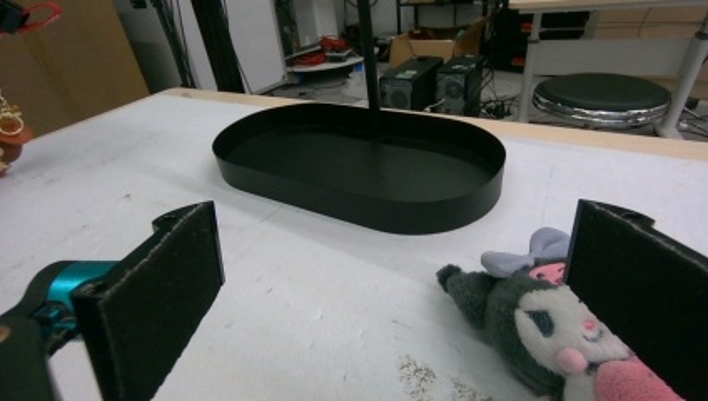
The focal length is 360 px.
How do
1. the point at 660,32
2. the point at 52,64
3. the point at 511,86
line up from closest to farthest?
1. the point at 52,64
2. the point at 660,32
3. the point at 511,86

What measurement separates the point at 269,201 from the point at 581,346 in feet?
0.840

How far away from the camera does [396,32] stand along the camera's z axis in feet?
10.064

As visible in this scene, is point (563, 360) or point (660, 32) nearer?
point (563, 360)

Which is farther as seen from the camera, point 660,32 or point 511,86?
point 511,86

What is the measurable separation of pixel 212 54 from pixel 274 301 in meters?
1.328

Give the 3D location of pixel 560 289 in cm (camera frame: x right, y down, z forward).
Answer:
(8.6, 3.8, 15.1)

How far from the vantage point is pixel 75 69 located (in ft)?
5.268

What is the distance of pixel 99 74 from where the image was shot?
168.7 cm

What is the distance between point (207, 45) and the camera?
131.2cm

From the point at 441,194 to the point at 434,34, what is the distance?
2609 mm

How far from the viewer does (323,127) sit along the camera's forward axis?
44.3 cm

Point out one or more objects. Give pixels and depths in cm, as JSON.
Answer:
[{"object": "grey-and-pink plush toy", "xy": [536, 326], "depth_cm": 14.7}]

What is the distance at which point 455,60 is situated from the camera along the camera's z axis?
5.807 feet

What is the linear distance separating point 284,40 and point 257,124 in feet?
8.652

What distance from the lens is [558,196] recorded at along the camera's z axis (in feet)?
0.950

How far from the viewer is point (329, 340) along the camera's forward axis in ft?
0.666

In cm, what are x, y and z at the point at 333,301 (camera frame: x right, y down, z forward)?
(-1.3, 6.3, 22.6)
